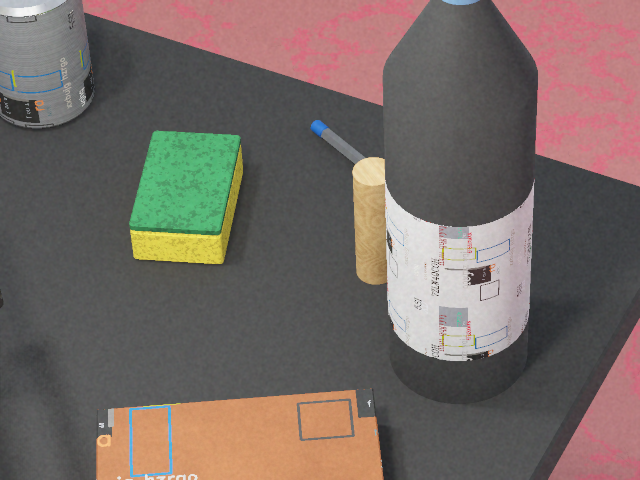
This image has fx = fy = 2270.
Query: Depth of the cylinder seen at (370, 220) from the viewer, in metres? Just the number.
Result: 1.45
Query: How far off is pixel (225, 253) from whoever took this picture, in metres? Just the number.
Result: 1.51
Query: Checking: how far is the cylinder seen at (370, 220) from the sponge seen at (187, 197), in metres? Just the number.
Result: 0.13
